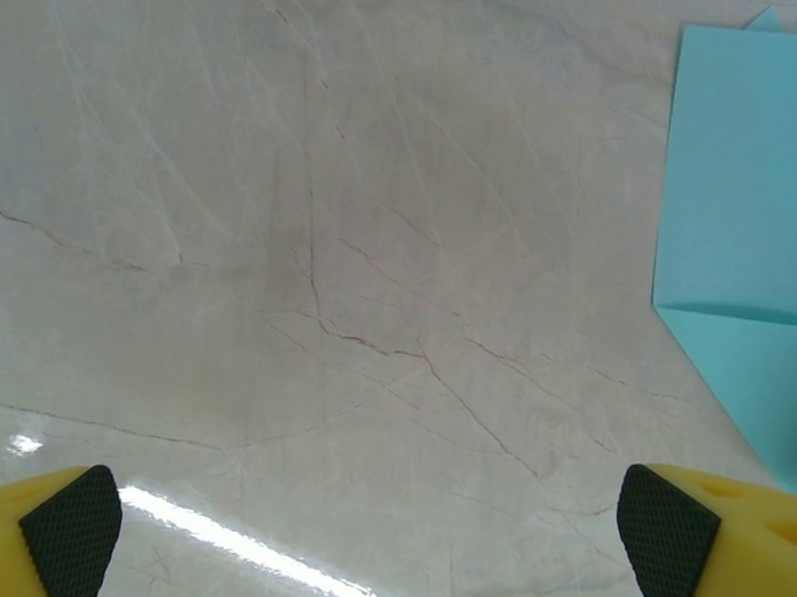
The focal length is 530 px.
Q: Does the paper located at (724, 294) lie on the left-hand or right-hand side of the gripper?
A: right
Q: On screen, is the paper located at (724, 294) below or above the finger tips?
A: above
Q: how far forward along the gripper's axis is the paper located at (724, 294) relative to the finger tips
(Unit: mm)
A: 102 millimetres
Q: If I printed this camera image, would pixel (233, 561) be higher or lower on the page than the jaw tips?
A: lower
